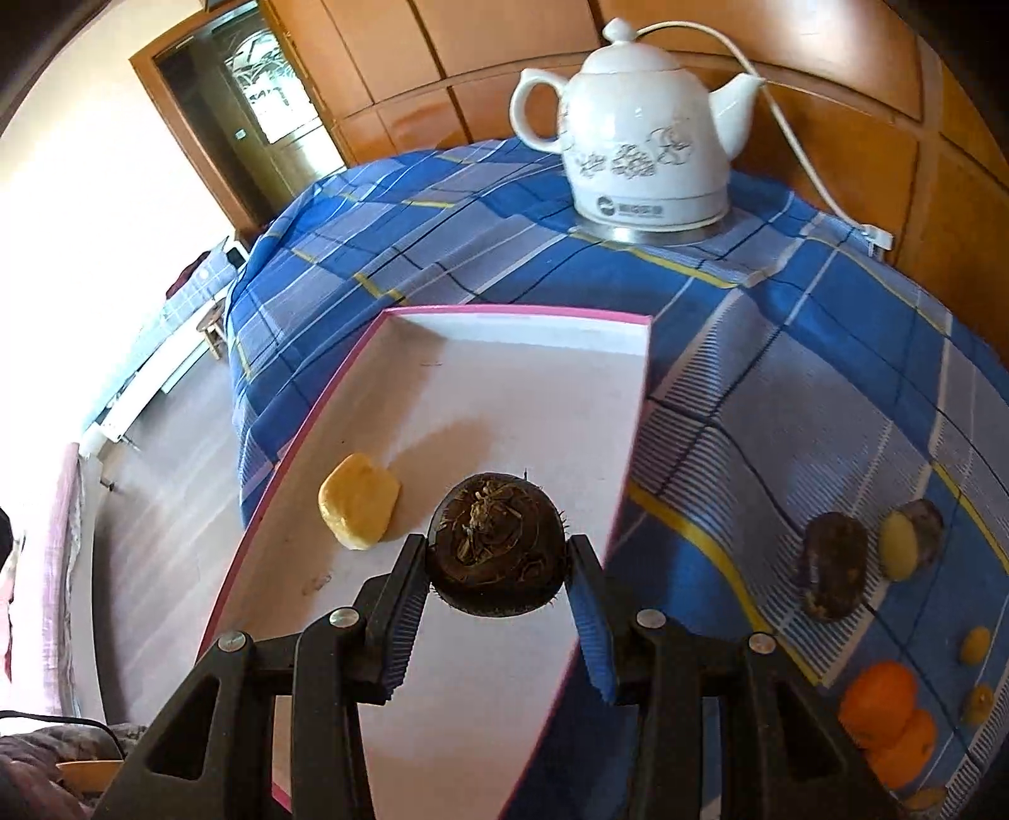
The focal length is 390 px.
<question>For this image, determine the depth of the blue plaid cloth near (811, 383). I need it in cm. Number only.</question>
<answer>17.0</answer>
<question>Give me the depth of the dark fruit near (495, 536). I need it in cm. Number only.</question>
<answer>10.8</answer>
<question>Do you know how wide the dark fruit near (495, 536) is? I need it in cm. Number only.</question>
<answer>4.0</answer>
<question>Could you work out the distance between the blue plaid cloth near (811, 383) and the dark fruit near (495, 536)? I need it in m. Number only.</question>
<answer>0.203</answer>
